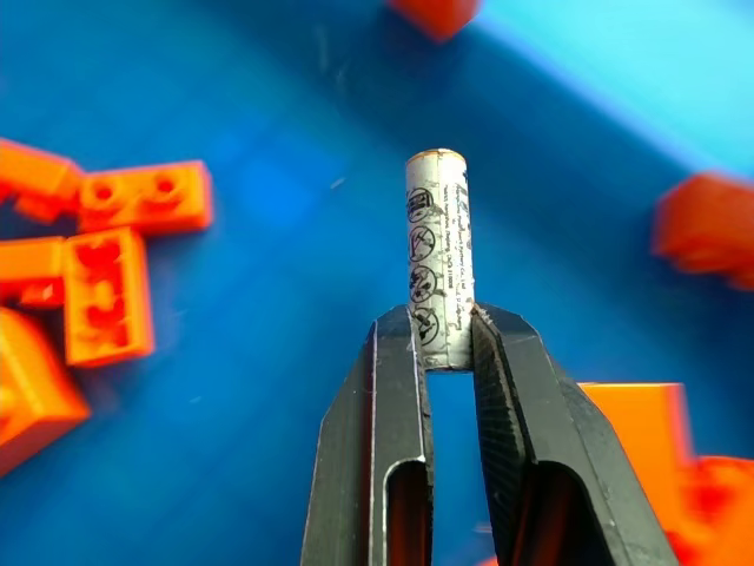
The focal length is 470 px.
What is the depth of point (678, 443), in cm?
10.7
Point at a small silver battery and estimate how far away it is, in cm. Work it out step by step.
Pixel: (438, 252)
Edge pixels: (409, 260), (471, 258)
Span in the image = √((471 - 409)² + (260 - 258)²) = 62 px
Physical span ≈ 1.4 cm
Depth = focal length · physical span / span in the image = 470 · 1.4 / 62 = 10.6 cm
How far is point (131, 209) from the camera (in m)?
0.126
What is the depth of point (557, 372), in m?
0.072
